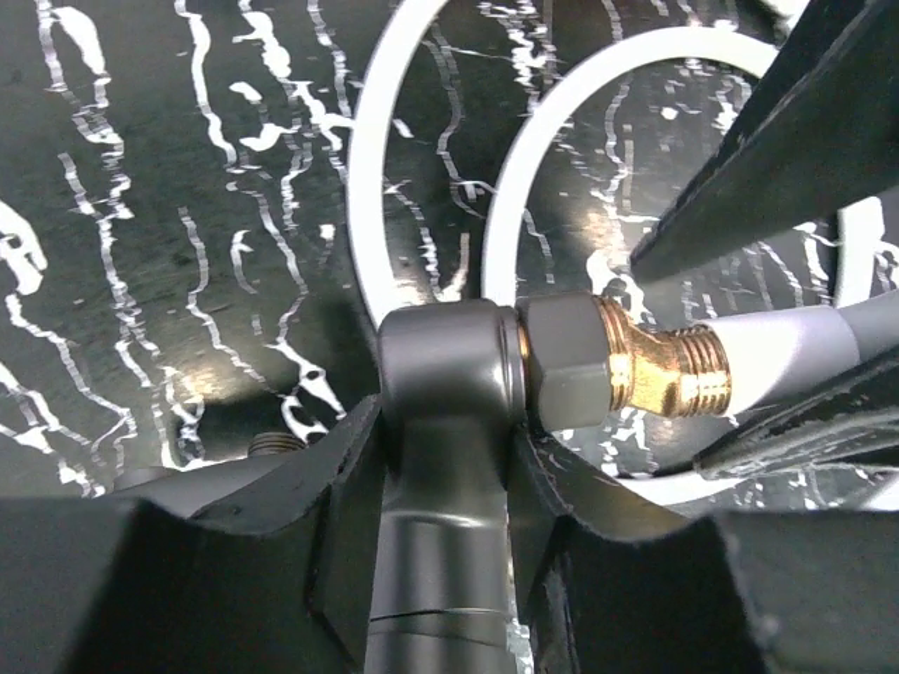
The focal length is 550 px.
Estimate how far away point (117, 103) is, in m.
0.22
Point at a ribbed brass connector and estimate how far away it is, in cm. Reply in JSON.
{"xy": [672, 372], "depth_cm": 11.4}
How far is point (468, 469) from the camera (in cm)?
12.1
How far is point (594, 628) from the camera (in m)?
0.06
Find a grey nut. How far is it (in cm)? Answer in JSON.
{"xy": [569, 385], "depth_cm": 10.5}
